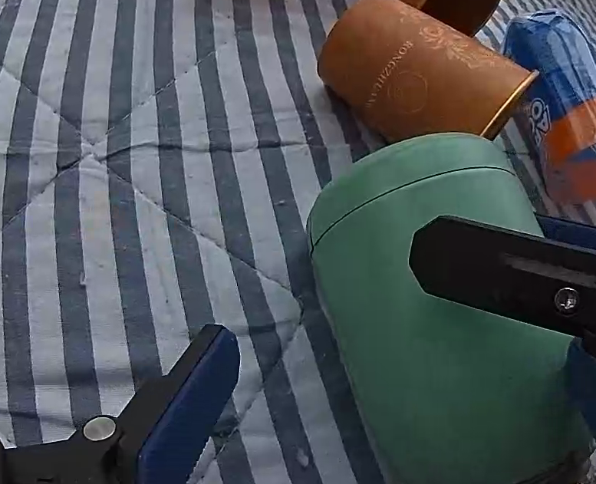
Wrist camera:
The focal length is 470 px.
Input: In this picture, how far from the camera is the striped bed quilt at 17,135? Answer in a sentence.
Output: Looking through the camera, the striped bed quilt at 17,135 is about 164 millimetres away.
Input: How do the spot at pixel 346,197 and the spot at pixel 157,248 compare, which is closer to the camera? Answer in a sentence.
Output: Between the spot at pixel 346,197 and the spot at pixel 157,248, the one closer to the camera is the spot at pixel 346,197.
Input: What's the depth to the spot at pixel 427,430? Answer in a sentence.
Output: The camera sees the spot at pixel 427,430 at a depth of 115 millimetres.
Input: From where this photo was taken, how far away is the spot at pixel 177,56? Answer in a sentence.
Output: From the viewpoint of this photo, the spot at pixel 177,56 is 208 millimetres away.
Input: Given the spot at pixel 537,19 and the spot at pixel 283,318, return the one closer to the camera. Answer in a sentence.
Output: Of the spot at pixel 537,19 and the spot at pixel 283,318, the shallower in depth is the spot at pixel 283,318.
